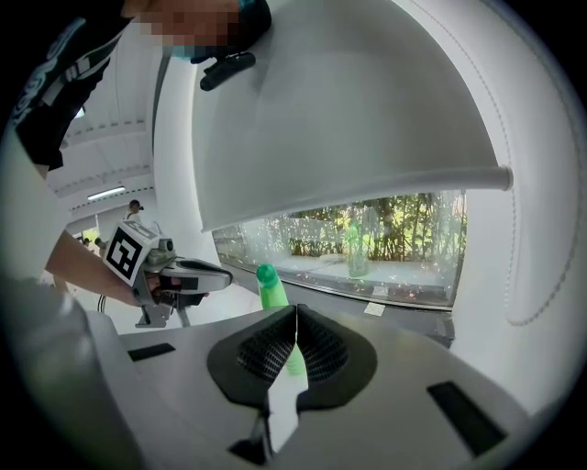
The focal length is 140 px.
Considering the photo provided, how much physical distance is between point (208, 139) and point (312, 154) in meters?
0.425

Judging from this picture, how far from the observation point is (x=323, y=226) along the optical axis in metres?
0.434

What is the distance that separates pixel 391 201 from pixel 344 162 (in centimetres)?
22.5

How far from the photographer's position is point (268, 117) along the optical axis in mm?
188

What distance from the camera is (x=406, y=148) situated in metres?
0.096

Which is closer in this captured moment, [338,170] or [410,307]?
[338,170]

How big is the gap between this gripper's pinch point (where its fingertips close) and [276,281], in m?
0.100

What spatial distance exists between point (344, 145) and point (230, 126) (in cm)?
29.3

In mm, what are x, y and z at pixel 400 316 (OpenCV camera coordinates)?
(222, 169, 224)

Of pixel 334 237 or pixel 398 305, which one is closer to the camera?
pixel 398 305

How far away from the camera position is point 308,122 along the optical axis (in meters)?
0.151

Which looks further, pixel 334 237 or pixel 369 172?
pixel 334 237

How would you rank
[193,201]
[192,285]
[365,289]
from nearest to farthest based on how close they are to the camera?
[192,285] → [365,289] → [193,201]

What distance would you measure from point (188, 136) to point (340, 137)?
0.780 meters

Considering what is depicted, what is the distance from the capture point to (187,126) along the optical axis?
1.588 feet

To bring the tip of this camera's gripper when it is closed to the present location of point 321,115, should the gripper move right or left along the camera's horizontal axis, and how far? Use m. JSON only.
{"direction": "right", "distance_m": 0.040}

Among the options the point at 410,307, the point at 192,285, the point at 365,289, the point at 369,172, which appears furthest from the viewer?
the point at 365,289

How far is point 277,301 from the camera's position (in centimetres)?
20.5

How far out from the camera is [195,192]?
1.811ft

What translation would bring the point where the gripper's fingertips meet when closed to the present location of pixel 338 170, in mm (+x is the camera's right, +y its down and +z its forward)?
(58, -128, 40)

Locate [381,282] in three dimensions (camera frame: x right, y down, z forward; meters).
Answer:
(0.247, 0.133, 0.347)

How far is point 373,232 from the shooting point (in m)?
0.335

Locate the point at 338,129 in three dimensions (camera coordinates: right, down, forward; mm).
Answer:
(50, -120, 132)

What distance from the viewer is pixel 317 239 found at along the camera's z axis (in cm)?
46.2

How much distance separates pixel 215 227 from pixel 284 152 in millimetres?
390

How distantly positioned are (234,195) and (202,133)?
366mm

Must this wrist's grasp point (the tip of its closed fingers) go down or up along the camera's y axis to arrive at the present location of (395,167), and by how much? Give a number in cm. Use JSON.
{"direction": "up", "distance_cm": 11.9}
